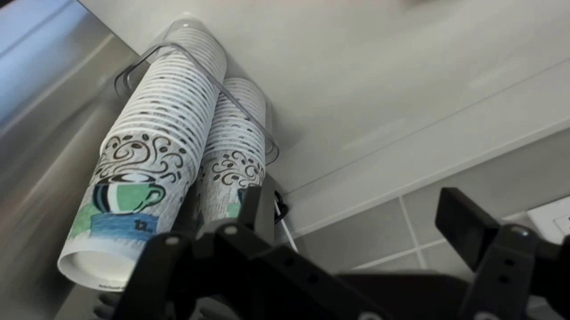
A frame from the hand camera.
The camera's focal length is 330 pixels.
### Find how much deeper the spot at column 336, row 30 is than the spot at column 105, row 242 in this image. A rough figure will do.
about 24 centimetres

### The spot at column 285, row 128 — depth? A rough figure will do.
about 57 centimetres

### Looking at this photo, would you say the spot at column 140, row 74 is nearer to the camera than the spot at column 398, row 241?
yes

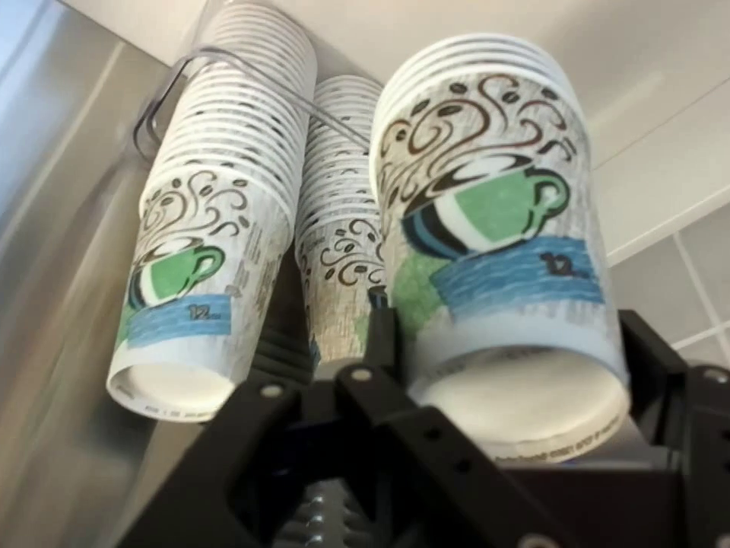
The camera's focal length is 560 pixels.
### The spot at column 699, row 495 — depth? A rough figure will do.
about 8 centimetres

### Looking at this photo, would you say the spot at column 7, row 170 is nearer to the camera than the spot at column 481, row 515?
no

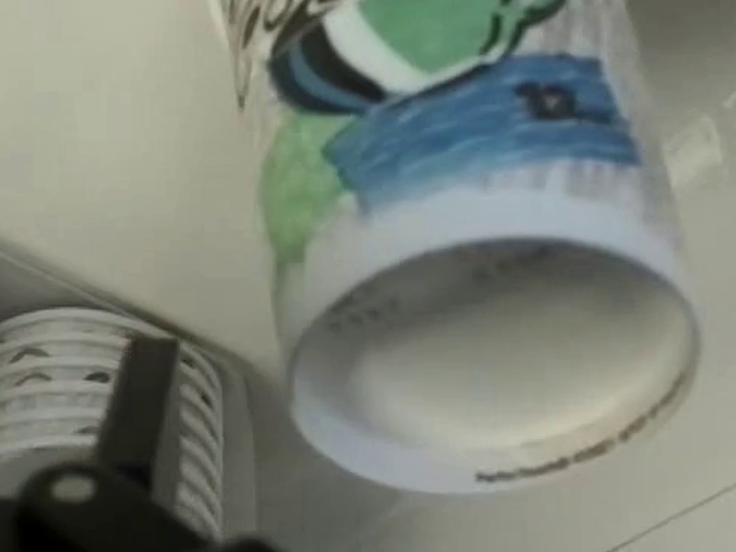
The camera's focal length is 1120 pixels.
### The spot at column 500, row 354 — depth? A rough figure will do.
about 20 centimetres

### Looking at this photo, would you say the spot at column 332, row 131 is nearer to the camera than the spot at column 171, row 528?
no

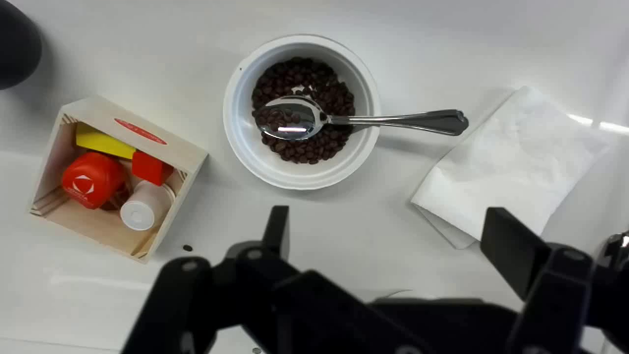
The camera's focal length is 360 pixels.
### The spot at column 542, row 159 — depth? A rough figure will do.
about 43 centimetres

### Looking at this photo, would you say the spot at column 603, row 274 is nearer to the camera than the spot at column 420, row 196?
yes

